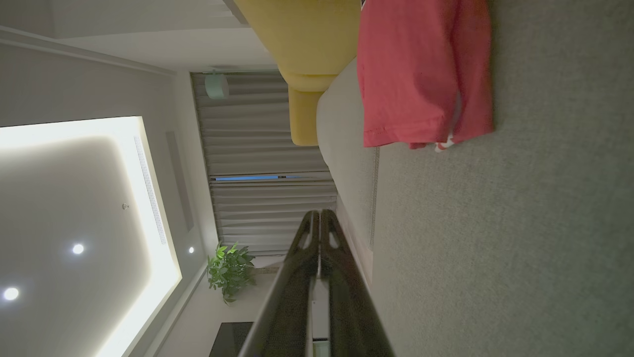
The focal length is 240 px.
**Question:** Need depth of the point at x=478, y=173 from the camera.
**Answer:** 0.160 metres

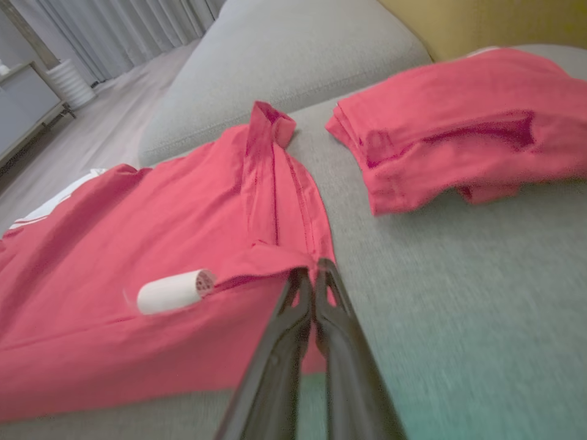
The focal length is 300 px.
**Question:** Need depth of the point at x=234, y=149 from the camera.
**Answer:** 0.264 metres

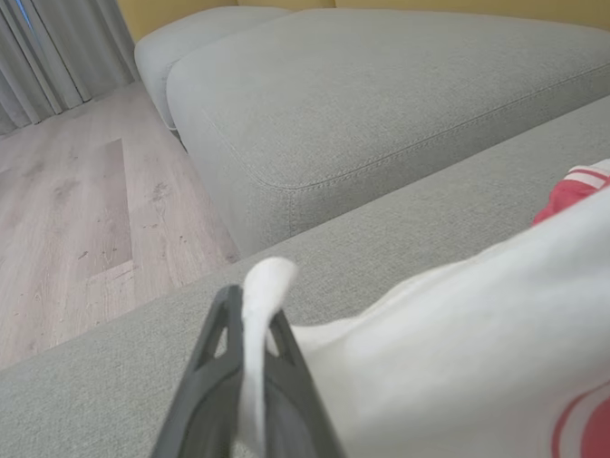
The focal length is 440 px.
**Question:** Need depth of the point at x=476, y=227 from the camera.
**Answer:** 0.298 metres

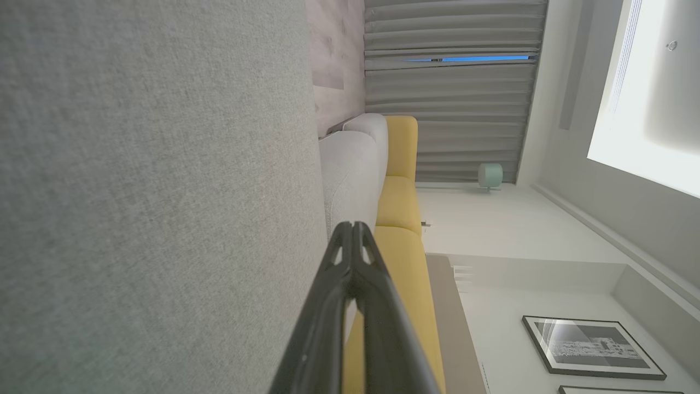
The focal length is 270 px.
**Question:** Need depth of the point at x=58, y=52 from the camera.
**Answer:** 0.084 metres

